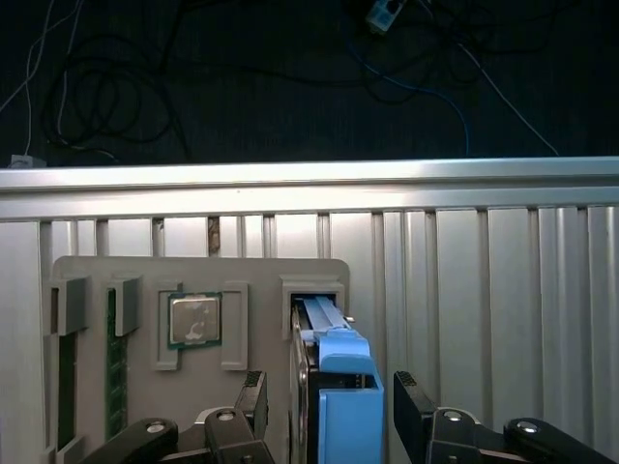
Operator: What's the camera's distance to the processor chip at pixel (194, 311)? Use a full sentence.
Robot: The camera sees the processor chip at pixel (194, 311) at a depth of 0.259 meters.
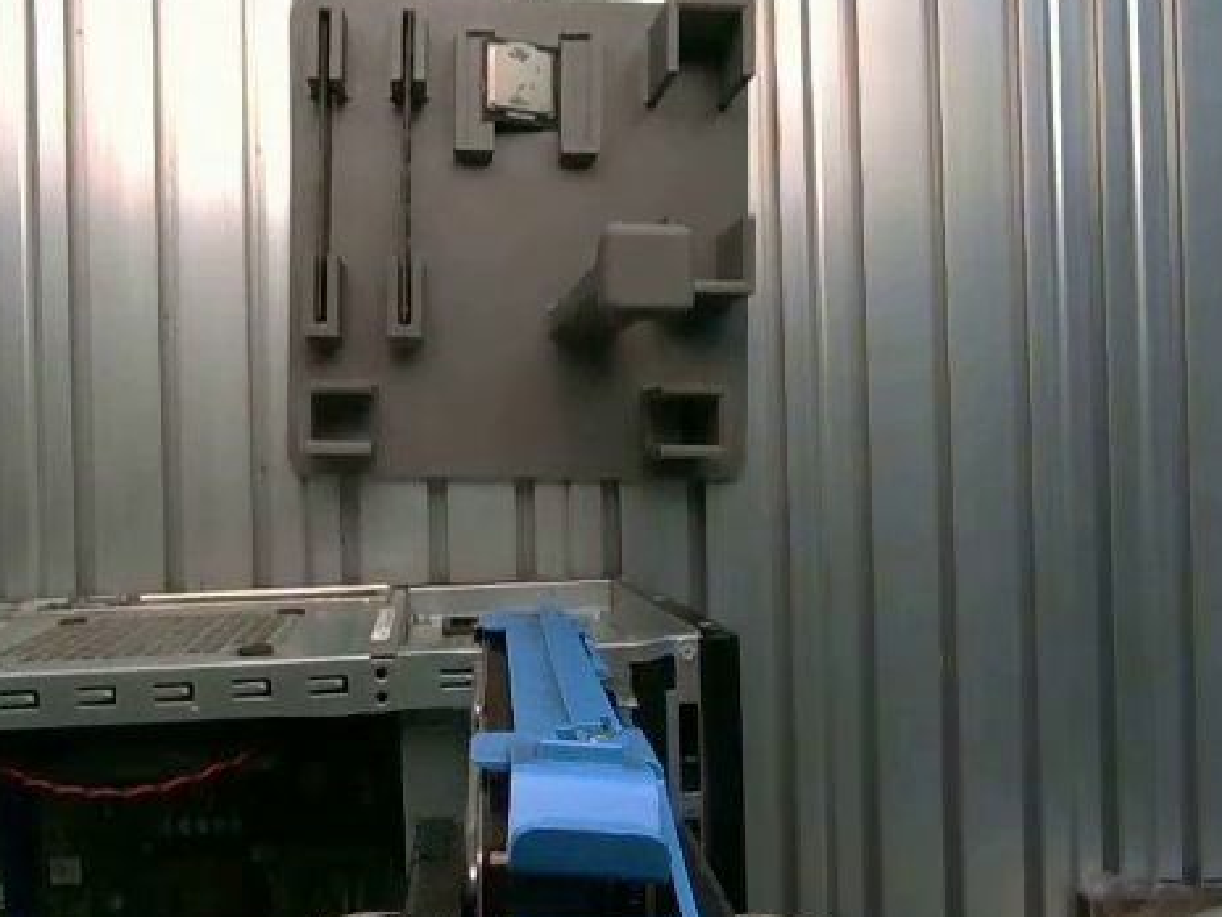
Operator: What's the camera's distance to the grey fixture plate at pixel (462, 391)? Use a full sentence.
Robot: The camera sees the grey fixture plate at pixel (462, 391) at a depth of 0.468 meters.
